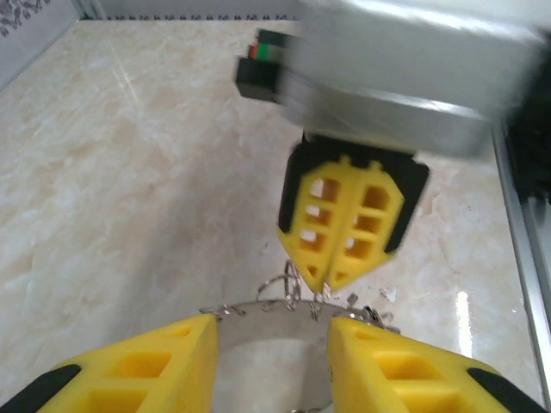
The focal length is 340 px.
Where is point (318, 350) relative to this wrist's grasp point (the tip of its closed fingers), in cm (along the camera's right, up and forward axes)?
(3.6, -7.4, 16.5)

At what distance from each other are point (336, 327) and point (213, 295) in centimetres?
22.6

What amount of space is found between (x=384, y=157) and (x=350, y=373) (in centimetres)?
7.8

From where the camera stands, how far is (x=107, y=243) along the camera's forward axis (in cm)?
34.0

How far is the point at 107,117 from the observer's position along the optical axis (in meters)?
0.465

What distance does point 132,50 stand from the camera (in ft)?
1.870

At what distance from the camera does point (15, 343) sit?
28.8 cm

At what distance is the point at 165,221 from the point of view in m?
0.348

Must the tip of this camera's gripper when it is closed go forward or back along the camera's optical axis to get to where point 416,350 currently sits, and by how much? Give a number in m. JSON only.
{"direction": "back", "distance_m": 0.023}

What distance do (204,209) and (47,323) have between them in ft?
0.566

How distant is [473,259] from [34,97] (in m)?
0.623

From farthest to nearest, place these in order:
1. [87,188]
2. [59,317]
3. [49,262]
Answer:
[87,188] → [49,262] → [59,317]

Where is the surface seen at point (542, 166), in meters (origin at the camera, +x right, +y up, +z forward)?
(0.267, 0.042, 0.327)

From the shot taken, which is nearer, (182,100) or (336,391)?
(336,391)

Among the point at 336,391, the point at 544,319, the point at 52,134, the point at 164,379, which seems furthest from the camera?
the point at 52,134

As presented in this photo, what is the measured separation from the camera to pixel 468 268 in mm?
284

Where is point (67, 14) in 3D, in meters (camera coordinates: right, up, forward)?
(-0.409, 0.395, 0.677)

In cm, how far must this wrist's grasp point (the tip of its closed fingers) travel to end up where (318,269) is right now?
5.5

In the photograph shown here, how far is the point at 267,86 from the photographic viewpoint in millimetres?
117

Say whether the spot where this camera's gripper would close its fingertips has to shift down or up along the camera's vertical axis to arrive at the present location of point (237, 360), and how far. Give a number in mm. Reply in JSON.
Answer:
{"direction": "down", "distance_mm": 83}

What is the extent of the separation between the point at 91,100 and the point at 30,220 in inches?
8.42

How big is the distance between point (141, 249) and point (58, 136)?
9.54 inches

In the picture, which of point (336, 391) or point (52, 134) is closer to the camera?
point (336, 391)

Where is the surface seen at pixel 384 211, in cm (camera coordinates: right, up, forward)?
(4.4, -0.1, 13.0)

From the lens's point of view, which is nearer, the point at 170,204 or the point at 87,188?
the point at 170,204

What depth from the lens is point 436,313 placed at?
265 mm

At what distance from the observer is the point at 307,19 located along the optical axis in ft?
0.199
